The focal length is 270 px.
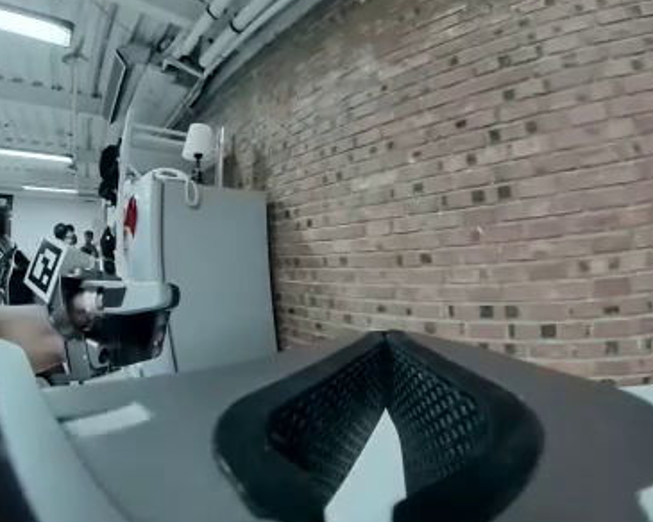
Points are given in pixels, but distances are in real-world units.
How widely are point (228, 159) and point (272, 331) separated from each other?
3.791 feet

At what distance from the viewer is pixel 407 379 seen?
99mm

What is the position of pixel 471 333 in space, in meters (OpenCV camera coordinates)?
(0.434, 0.242, 0.766)

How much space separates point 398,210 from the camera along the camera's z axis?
894 mm

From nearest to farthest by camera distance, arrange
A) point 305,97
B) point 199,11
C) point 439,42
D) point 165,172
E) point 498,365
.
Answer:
point 498,365 < point 439,42 < point 165,172 < point 305,97 < point 199,11

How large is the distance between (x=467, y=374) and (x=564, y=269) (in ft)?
2.434

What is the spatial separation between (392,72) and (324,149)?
0.434 meters

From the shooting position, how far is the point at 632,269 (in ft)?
1.371

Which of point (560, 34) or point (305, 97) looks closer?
point (560, 34)

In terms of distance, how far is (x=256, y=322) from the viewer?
1310 mm

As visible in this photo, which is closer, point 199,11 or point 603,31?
point 603,31

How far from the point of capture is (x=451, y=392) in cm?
7.2

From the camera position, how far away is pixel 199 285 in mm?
1107

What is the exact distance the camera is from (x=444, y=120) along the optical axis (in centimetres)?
72.3

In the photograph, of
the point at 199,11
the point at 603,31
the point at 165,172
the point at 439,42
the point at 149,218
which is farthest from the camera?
the point at 199,11

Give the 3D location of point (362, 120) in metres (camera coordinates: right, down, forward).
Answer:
(0.123, -0.544, 0.956)

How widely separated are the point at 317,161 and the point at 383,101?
15.80 inches

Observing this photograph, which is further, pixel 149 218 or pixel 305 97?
pixel 305 97

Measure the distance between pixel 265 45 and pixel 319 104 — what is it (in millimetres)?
820

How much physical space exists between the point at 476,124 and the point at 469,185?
0.193m

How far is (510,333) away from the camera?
0.678m

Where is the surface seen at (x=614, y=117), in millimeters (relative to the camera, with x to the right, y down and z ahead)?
(722, -339, 373)

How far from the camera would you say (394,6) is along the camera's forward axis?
0.774 metres
